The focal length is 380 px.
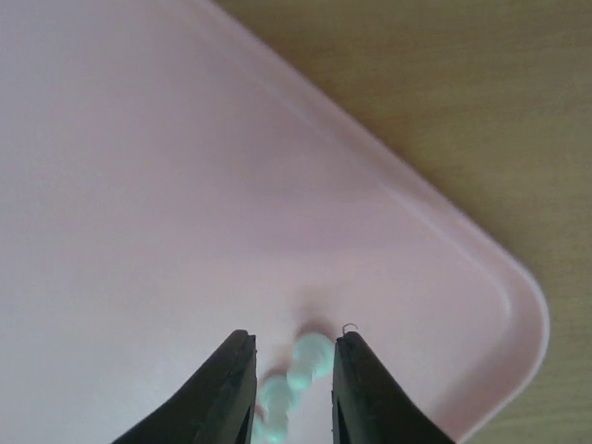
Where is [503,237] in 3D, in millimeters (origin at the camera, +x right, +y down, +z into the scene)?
(73, 5, 133)

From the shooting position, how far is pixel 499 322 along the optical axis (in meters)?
0.139

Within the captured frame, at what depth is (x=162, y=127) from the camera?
0.414ft

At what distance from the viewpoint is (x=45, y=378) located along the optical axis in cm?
15.1

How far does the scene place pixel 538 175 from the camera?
12.7 centimetres

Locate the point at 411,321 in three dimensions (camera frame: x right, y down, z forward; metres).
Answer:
(0.043, 0.036, 0.140)

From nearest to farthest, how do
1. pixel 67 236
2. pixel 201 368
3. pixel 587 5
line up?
pixel 201 368 → pixel 587 5 → pixel 67 236

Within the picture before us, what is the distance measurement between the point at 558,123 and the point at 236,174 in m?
0.107

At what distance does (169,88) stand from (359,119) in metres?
0.063

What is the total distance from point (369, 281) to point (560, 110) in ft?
0.274

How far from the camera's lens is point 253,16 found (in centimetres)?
11.7

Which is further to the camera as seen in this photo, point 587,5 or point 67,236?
point 67,236

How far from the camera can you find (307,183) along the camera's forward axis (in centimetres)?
13.0

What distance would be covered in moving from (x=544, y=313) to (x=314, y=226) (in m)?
0.083

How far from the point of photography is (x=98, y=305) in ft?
0.469

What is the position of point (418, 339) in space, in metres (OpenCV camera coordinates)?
(0.046, 0.044, 0.142)

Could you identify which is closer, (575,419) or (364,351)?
(364,351)

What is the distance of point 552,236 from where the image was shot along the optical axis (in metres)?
0.132

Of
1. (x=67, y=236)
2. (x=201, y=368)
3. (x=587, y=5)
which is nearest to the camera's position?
(x=201, y=368)

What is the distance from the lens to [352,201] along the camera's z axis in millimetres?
131

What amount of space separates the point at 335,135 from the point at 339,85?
1.6cm

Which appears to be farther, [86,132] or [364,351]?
[86,132]

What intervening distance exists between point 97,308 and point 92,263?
0.059 feet
